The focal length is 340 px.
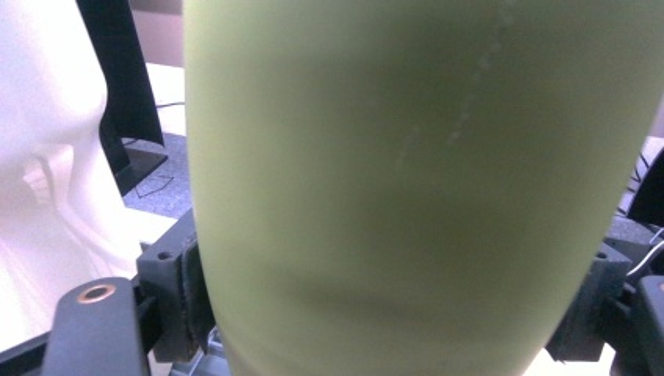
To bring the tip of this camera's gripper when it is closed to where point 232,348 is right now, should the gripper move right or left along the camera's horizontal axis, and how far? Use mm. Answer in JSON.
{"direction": "left", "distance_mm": 30}

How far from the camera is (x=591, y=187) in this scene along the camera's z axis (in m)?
0.049

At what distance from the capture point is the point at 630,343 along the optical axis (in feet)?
0.217

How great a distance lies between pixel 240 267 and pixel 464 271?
3.7 centimetres

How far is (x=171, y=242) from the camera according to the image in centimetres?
7.4

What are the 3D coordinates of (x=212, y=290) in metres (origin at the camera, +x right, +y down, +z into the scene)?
(-0.025, 0.021, 0.071)

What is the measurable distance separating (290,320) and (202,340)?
30 mm

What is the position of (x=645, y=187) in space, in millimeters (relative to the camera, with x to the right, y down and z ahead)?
(952, -2, 1024)

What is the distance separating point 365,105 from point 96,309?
5.9cm

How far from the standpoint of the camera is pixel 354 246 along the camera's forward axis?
0.166 feet

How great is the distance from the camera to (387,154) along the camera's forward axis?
1.75 inches

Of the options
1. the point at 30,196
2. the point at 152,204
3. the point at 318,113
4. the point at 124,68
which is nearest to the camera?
the point at 318,113

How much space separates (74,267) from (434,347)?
11.2 cm

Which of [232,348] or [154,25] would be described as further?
[154,25]

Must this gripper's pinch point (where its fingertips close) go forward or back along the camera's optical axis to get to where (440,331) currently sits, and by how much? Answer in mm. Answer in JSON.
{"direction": "back", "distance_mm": 55}

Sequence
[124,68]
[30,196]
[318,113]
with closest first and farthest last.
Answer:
[318,113] < [30,196] < [124,68]

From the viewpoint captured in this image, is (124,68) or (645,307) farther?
(124,68)

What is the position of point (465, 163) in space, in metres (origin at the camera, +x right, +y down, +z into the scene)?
(0.017, -0.003, 0.044)

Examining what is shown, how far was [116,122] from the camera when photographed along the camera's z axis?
1140 millimetres

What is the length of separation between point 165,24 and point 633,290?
1.651 meters

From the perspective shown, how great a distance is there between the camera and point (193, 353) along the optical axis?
0.075 metres

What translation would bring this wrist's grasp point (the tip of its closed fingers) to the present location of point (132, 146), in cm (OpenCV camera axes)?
(-84.4, -18.0, 130.8)

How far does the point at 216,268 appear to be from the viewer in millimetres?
66

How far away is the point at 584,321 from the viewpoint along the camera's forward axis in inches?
2.86

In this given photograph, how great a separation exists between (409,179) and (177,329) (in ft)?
0.196

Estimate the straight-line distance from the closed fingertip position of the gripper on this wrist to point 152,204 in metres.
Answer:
1.323

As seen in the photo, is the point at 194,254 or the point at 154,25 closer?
the point at 194,254
